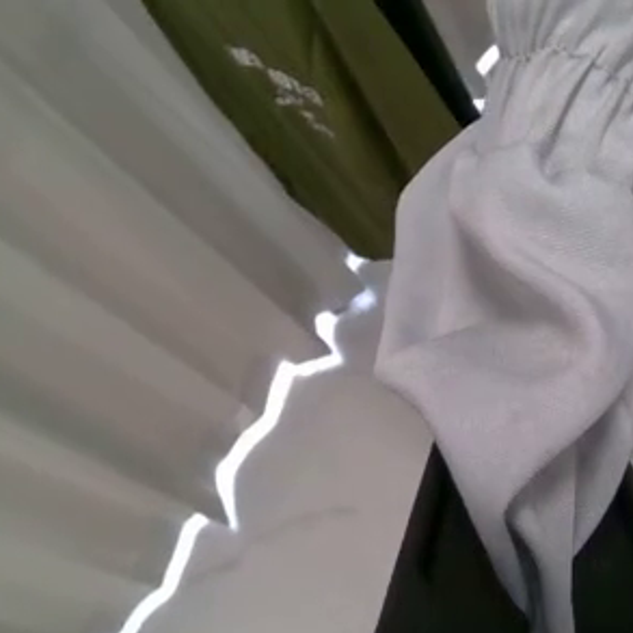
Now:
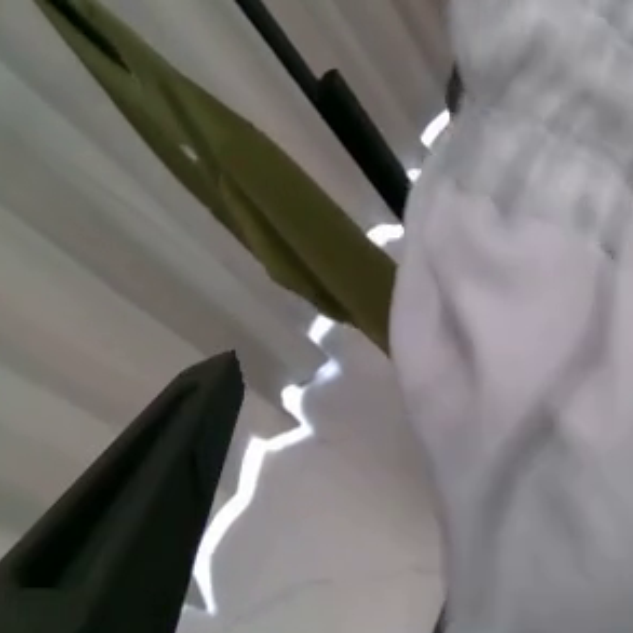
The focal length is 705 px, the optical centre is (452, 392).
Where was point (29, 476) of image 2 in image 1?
[63, 379]
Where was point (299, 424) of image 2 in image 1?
[330, 352]
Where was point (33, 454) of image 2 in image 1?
[68, 358]
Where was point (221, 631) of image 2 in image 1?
[241, 548]
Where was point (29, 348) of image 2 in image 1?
[69, 252]
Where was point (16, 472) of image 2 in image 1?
[50, 374]
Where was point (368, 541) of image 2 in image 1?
[392, 473]
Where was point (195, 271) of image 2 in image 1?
[238, 187]
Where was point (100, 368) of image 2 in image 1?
[138, 278]
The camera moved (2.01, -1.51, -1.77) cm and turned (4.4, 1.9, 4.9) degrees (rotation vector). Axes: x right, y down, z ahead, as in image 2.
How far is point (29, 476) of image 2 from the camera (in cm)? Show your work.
Match in image 1: (63, 379)
Lens distortion: small
Without the rotation = (63, 379) rotated by (-4.4, -1.9, -4.9) degrees = (33, 468)
Shift in y = 468 - 476 = -8 px, too small to triangulate
Depth by eye ≈ 121.3 cm
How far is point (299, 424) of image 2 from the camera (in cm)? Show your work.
Match in image 1: (330, 352)
Lens distortion: small
Without the rotation = (330, 352) rotated by (-4.4, -1.9, -4.9) degrees = (305, 418)
Shift in x = 305 - 299 = 6 px, too small to triangulate
Depth by eye ≈ 161.2 cm
